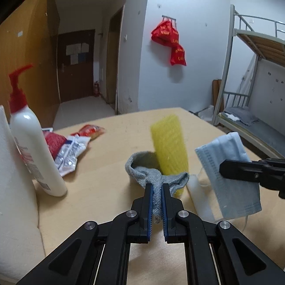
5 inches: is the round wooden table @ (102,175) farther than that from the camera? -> yep
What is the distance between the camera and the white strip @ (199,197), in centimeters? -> 18.2
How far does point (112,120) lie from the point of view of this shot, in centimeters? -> 41.7
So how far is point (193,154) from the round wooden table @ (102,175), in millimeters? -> 197
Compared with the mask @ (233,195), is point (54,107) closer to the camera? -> nope
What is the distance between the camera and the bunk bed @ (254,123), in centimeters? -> 127.2
